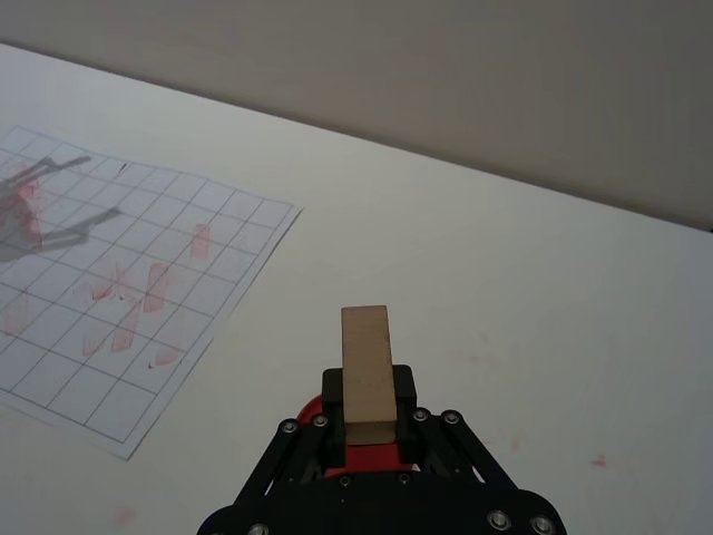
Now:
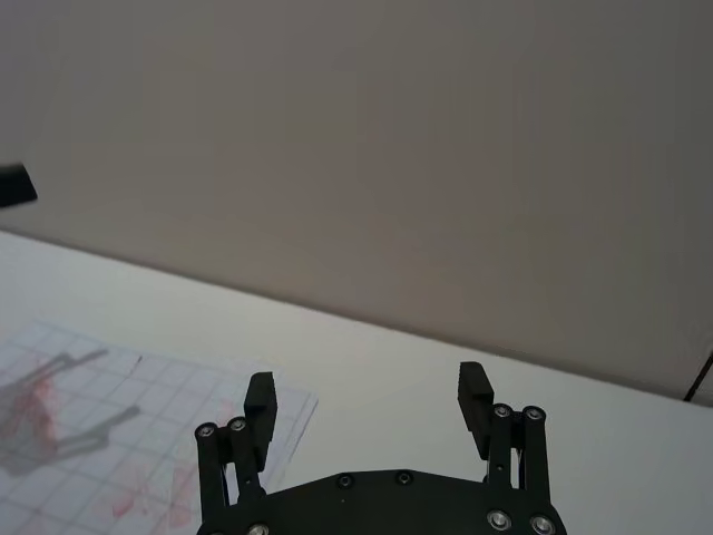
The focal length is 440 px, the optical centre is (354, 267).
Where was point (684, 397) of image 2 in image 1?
[709, 228]
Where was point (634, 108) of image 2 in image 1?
out of view
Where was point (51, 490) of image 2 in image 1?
[37, 275]
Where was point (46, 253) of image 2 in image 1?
[29, 61]
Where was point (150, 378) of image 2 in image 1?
[133, 184]
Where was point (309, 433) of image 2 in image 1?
[288, 240]
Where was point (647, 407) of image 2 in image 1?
[663, 235]
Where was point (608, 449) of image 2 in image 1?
[606, 273]
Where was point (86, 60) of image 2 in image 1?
out of view
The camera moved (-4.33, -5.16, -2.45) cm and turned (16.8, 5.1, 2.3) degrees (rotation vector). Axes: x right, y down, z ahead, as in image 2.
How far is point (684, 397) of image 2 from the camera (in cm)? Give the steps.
In image 1: (709, 228)
Lens distortion: small
Without the rotation = (709, 228) rotated by (-16.8, -5.1, -2.3) degrees = (653, 344)
Disparity in y = 344 - 397 = -53 px
Pixels from centre = 344 - 267 = 77 px
Depth = (focal length * move down - pixels from centre * move ahead) / disparity = (440 * (-5.16) - 77 * (-2.45)) / (-53) = (-2270.4 - (-188.65)) / (-53) = -2081.75 / (-53) = 39.3 cm
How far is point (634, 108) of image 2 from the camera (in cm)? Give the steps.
In image 1: out of view, so can't triangulate
Depth by eye ≈ 28.0 cm
